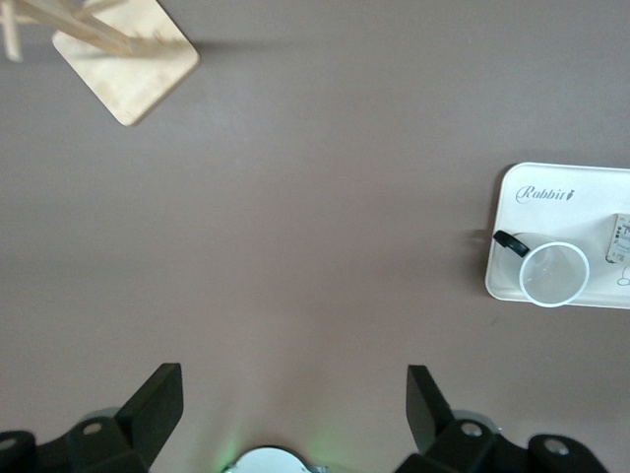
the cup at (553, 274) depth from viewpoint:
603 mm
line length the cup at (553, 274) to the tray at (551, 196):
124 mm
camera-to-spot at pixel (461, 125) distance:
573 mm
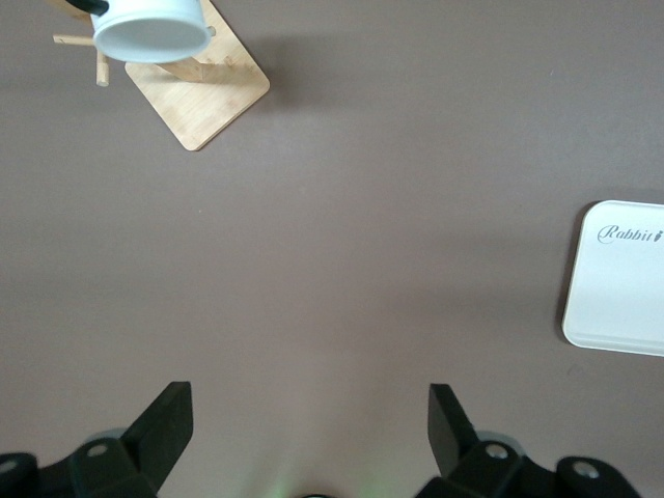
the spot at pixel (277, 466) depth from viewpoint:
691 mm
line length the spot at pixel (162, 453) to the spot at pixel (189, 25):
327 mm
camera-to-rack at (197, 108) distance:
591 mm
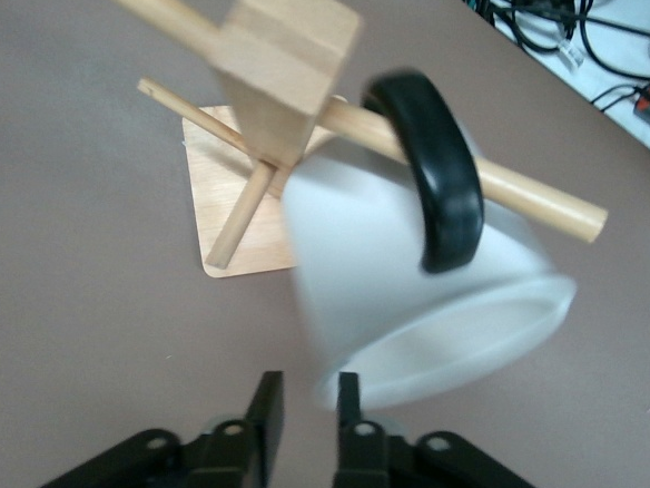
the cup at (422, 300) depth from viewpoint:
141 mm
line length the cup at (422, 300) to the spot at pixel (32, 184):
405 mm
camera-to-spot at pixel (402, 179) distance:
140 mm
